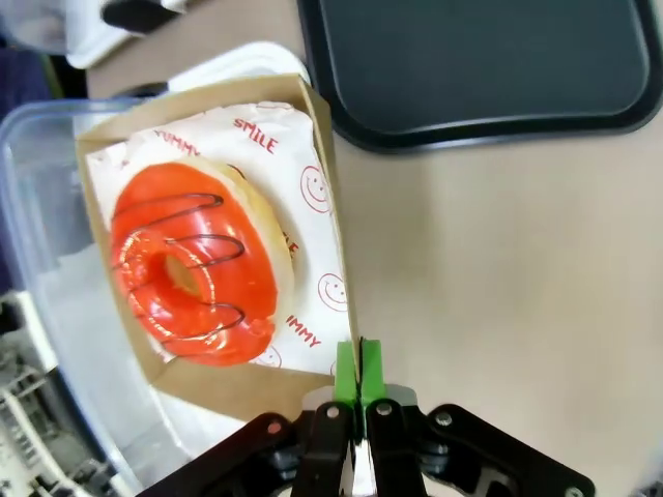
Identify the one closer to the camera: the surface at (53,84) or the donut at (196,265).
The donut at (196,265) is nearer.

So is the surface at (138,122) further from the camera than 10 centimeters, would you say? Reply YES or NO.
YES

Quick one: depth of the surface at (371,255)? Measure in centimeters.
Depth: 29.8 centimeters.

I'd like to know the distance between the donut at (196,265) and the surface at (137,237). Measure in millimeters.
About 31 millimeters.

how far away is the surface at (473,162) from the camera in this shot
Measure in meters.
0.248 meters from the camera.

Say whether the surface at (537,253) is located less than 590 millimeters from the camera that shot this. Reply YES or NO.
YES

